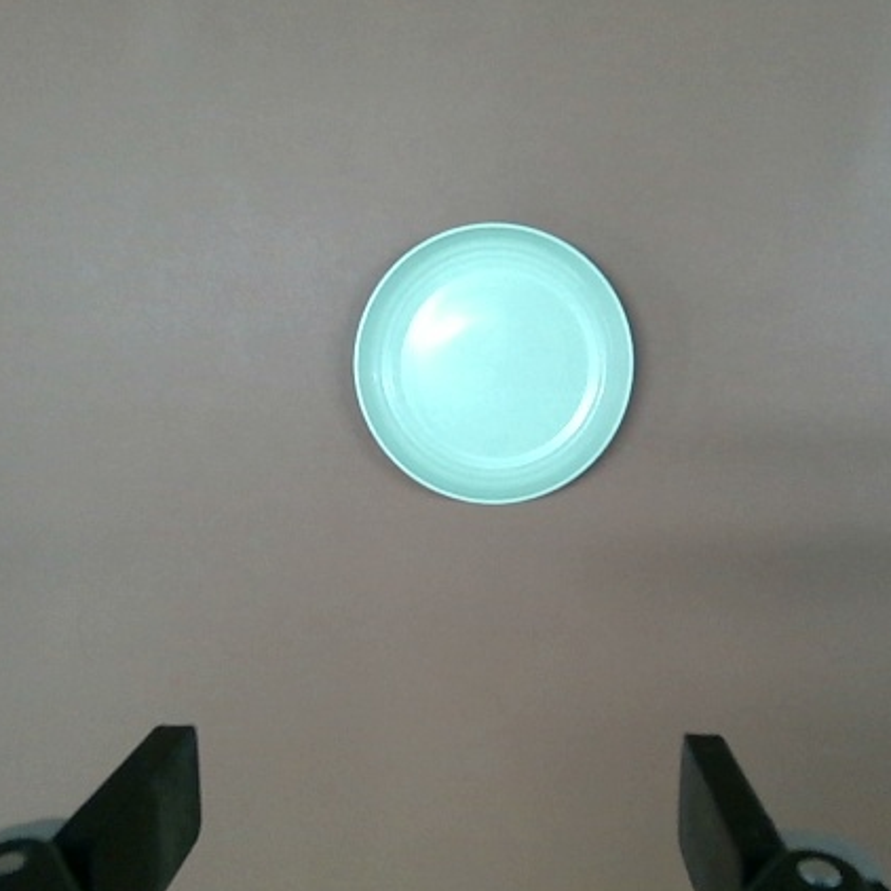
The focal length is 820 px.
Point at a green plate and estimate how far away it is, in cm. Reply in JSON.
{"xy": [495, 366], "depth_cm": 60.1}
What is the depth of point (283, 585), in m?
0.637
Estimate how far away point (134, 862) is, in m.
0.124
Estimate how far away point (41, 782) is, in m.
0.669
